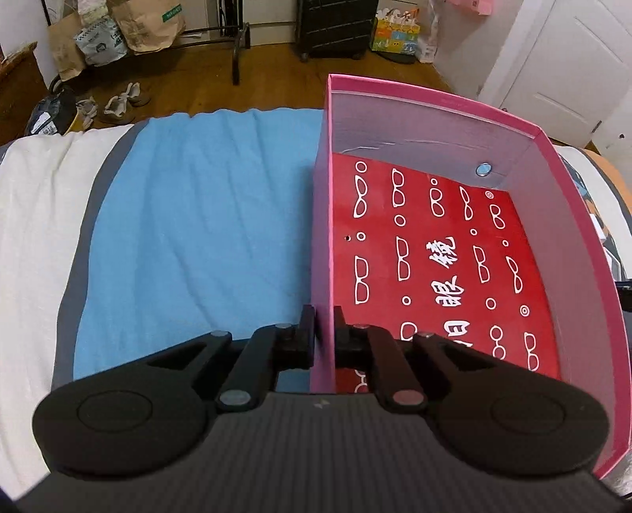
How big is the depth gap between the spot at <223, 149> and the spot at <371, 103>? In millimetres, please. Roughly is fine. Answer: 88
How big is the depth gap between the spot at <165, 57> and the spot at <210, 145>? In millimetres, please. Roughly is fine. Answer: 884
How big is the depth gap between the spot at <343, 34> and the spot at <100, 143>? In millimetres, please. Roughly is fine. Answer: 832
